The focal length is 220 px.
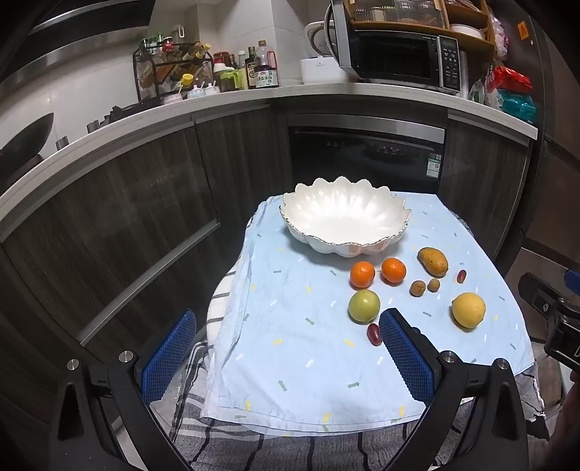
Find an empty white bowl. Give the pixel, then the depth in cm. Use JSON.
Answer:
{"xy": [344, 221], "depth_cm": 51.3}

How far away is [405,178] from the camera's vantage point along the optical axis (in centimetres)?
66.7

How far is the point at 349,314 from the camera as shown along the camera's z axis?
0.318 m

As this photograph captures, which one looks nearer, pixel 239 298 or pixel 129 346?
pixel 239 298

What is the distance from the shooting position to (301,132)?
777 mm

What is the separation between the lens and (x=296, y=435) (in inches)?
7.19

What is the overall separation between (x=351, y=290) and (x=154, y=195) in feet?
1.642

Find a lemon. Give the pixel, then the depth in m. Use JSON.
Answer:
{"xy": [468, 310], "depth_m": 0.237}

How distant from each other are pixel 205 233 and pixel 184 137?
302 mm

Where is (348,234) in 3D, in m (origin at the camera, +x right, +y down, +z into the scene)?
(0.134, -0.026, 0.471)

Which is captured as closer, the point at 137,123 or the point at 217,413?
the point at 217,413

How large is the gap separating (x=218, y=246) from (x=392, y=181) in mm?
649

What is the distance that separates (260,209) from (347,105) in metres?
0.466

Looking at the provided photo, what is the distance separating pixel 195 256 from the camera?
0.655 m

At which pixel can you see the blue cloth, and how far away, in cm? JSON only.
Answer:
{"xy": [290, 362], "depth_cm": 26.6}

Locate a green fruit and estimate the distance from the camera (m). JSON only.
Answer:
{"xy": [363, 305], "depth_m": 0.288}

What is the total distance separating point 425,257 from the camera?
365 millimetres

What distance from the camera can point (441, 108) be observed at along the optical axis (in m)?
0.452

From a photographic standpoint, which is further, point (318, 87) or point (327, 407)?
point (318, 87)

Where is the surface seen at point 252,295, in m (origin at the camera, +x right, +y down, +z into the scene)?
(-0.057, 0.083, 0.364)

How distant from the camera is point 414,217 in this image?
51.0cm
